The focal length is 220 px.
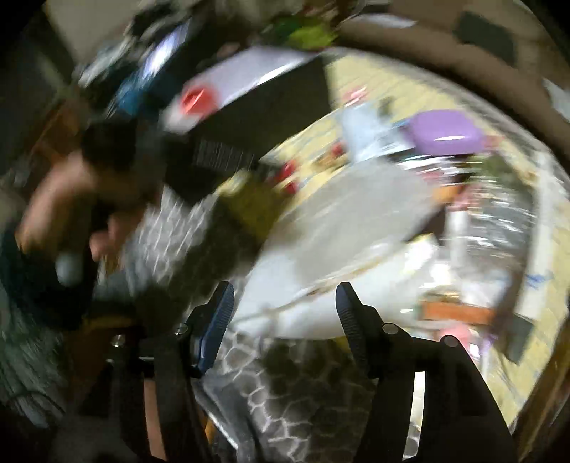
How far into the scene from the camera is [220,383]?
20.7 cm

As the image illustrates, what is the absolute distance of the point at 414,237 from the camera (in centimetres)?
20.5

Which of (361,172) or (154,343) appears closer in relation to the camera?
(154,343)

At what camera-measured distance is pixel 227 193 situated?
33.4 centimetres

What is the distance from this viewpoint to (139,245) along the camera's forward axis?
34.2 centimetres

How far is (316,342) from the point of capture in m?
0.211

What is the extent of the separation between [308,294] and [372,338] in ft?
0.520

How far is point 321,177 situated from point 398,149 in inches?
4.55

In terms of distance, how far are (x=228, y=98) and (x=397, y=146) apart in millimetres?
453

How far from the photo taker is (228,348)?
0.749ft

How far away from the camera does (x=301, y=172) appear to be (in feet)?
1.043

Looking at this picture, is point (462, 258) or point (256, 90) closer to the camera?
point (462, 258)

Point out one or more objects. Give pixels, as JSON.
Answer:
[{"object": "clear bag", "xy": [356, 214]}]

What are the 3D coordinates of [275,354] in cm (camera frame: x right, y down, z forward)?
(-0.9, 13.8, 21.4)

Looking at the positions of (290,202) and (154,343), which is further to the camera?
(290,202)

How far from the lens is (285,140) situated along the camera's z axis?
0.357 metres

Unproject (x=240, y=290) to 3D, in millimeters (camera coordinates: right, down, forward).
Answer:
(-53, 75, 258)

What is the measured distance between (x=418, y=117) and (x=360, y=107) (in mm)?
110
